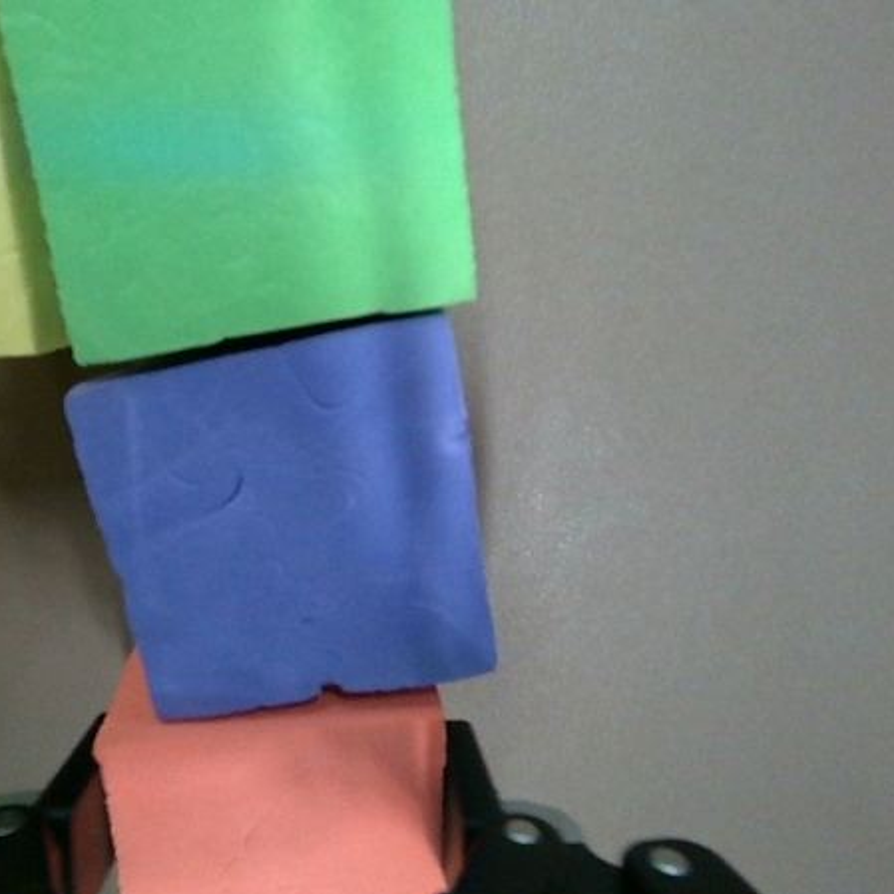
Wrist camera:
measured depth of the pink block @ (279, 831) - 14.0 cm.
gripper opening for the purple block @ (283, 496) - 5.9 cm.
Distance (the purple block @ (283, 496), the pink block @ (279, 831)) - 6.5 cm.
